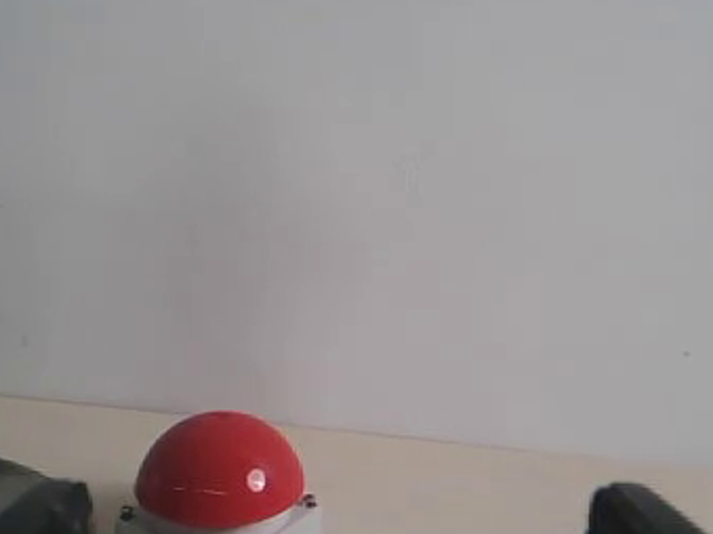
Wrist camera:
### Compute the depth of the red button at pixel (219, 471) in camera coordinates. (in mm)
About 526 millimetres

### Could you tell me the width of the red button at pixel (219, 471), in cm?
About 8.5 centimetres

